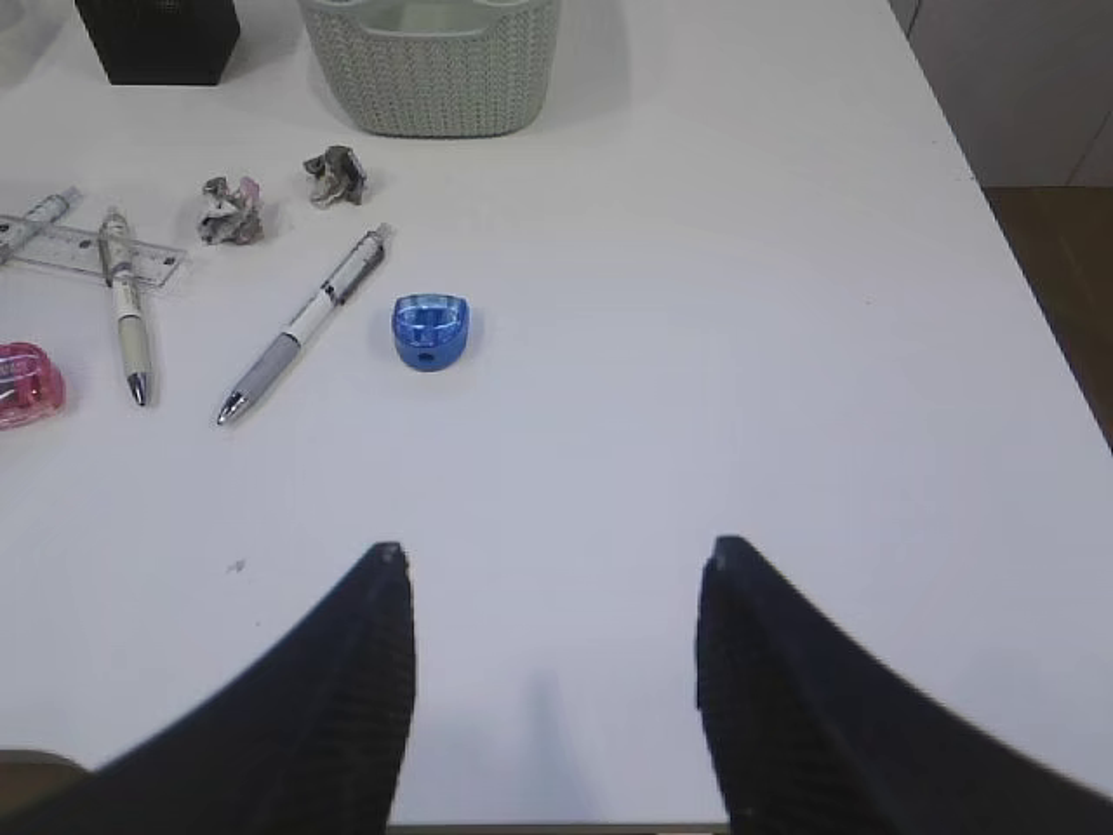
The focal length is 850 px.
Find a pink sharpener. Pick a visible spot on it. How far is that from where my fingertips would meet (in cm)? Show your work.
Where the fingertips would meet: pixel (551, 563), depth ≈ 12.1 cm
Pink sharpener: pixel (32, 387), depth ≈ 39.8 cm
Ahead = object depth − fingertip depth = 39.8 − 12.1 = 27.7 cm
Right of the fingertips ≈ -24.2 cm
Down from the fingertips ≈ -2.4 cm
Straight-line distance = √(ahead² + right² + down²) = √(27.7² + (-24.2)² + (-2.4)²) = 36.9 cm
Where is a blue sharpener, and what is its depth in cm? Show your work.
Location: (430, 322)
Opposite edges: (431, 294), (431, 371)
Size in the image = 371 − 294 = 77 px
True size ≈ 4.0 cm
Depth = focal length × true size ÷ size in the image = 850 × 4.0 ÷ 77 = 44.2 cm
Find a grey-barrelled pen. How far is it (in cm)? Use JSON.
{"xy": [369, 253], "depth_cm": 46.4}
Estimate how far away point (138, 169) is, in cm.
51.8
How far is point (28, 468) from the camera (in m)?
0.386
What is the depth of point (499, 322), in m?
0.444
